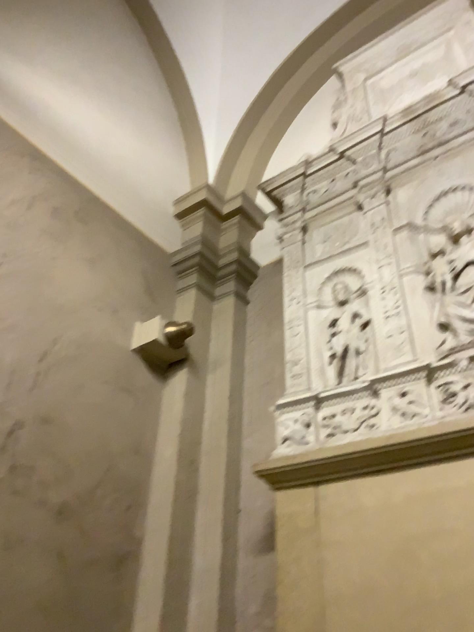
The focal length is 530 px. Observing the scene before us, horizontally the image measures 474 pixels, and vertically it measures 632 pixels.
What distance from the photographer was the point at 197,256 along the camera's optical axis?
3803mm

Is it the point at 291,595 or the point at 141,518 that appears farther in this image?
the point at 141,518

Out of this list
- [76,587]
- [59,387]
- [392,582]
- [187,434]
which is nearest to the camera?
[392,582]

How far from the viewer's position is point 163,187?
13.1 feet

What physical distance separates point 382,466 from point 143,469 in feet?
4.33

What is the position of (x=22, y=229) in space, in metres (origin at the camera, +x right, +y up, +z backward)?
(-1.12, 0.44, -2.76)

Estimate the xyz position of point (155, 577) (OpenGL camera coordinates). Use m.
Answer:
(-0.40, -1.29, -2.59)

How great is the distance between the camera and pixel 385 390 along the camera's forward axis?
2465 millimetres

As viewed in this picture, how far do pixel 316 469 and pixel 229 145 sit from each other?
2.87 m

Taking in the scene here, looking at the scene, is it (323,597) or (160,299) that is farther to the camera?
(160,299)

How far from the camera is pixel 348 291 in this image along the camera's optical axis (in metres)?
2.98

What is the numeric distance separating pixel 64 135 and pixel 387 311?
2.20m

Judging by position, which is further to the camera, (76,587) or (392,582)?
(76,587)

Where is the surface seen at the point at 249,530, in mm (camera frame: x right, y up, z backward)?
(60, -1143, -2803)

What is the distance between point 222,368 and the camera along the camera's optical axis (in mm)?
3344

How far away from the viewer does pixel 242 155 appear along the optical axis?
4371mm

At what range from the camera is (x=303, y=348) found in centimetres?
293

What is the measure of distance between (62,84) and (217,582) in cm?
308

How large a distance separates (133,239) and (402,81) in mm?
2085

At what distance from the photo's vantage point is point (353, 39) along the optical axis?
435cm

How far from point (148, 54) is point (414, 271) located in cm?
307

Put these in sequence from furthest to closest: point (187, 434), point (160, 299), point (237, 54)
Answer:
point (237, 54) → point (160, 299) → point (187, 434)

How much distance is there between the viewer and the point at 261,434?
10.1 feet
